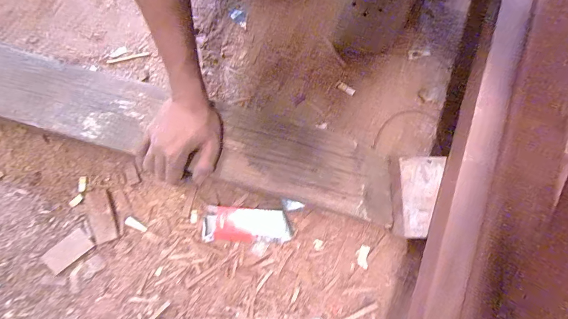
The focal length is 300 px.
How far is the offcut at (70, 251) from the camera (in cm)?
46.2
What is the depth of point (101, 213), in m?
0.480
